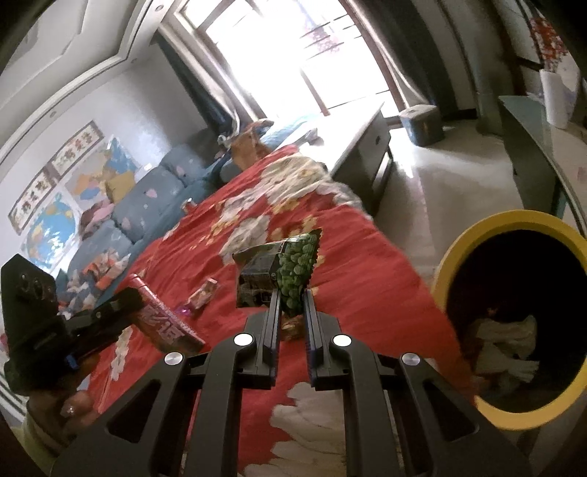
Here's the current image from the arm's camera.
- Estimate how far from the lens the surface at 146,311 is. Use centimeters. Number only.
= 14.1
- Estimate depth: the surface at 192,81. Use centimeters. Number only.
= 203.6
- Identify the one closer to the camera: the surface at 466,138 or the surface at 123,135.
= surface at 466,138
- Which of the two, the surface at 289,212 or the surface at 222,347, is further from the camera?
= surface at 289,212
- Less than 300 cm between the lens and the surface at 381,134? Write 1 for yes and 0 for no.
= 1
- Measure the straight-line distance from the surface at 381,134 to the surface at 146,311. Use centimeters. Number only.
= 140.5
